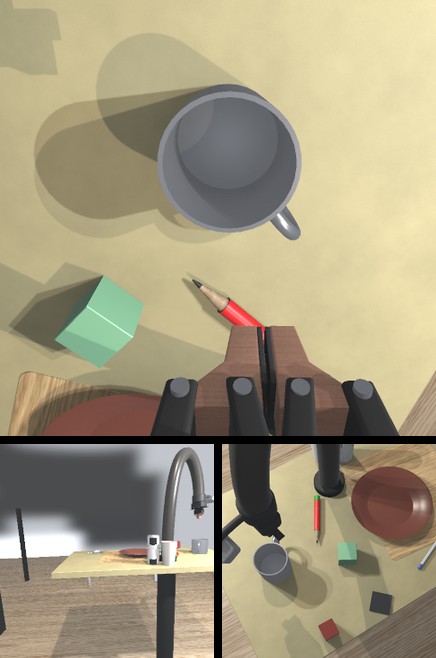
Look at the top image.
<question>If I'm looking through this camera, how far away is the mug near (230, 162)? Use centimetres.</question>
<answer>29 centimetres</answer>
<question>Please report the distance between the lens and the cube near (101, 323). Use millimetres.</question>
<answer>303 millimetres</answer>
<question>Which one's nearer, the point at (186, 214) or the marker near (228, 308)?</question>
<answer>the point at (186, 214)</answer>
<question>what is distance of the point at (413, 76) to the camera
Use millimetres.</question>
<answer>270 millimetres</answer>
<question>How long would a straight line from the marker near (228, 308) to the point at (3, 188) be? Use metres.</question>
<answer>0.21 metres</answer>
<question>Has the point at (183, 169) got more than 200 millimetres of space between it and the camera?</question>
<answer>yes</answer>
